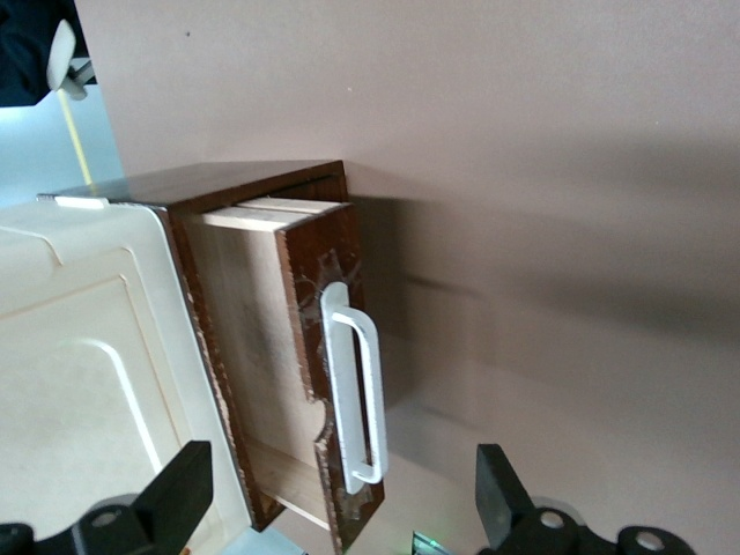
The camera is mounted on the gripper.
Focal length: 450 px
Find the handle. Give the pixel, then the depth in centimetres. (353, 400), 38.0 cm
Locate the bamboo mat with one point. I can't find the bamboo mat in this picture.
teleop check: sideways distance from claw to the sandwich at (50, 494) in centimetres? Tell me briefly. I don't see a sandwich.
